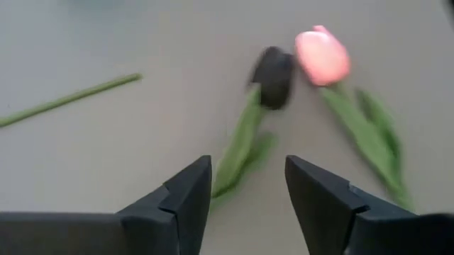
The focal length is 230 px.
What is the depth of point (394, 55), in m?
0.214
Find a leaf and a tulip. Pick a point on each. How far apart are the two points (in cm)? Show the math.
Leaf: pixel (234, 159), depth ~ 17.1 cm
Tulip: pixel (322, 55), depth ~ 18.0 cm
Offset across the image ~ 10.6 cm
Depth offset = 18.0 - 17.1 = 0.9 cm
Straight-line distance = sqrt(offset across the image**2 + depth offset**2) = sqrt(10.6**2 + 0.9**2) = 10.6 cm
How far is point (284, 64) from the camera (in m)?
0.176
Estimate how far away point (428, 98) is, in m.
0.211
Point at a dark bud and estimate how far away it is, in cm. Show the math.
Location: (272, 74)
Edges: (264, 106), (281, 50)
Apparent size = sqrt((281 - 264)**2 + (106 - 50)**2) = 59 px
Physical size ~ 4.6 cm
Distance from the camera = focal length * physical size / apparent size = 230 * 4.6 / 59 = 17.9 cm
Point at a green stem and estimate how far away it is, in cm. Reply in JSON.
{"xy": [46, 106], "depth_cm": 18.0}
